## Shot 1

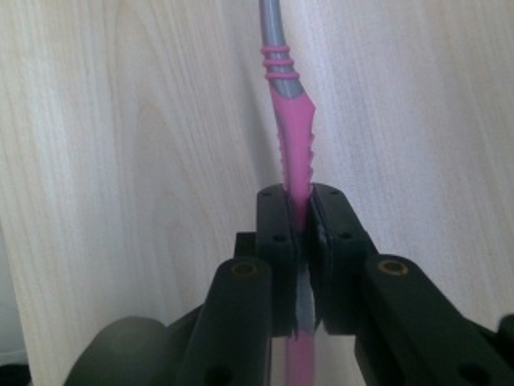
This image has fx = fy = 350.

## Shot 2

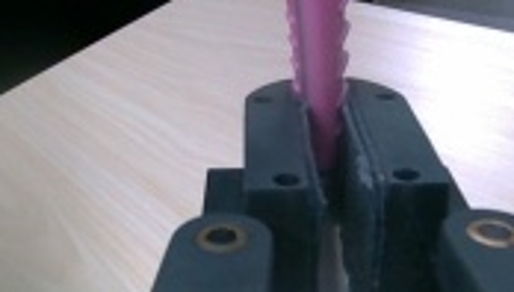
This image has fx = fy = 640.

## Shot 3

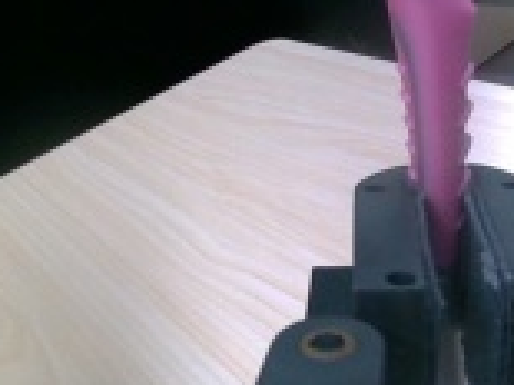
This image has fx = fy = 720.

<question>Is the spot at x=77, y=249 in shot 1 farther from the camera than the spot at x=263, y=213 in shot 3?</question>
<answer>No.</answer>
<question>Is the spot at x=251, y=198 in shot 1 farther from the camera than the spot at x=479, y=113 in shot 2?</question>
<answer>No.</answer>
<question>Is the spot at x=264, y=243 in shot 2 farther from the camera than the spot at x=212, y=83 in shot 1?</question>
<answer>No.</answer>
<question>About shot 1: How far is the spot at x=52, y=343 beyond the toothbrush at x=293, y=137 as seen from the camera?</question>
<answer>Around 5.5 cm.</answer>
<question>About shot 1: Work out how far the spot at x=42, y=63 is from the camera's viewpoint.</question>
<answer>Around 14.7 cm.</answer>
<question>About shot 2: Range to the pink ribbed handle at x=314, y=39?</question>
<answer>Around 9.5 cm.</answer>
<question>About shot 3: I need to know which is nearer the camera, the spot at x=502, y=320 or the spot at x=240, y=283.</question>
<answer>The spot at x=502, y=320.</answer>
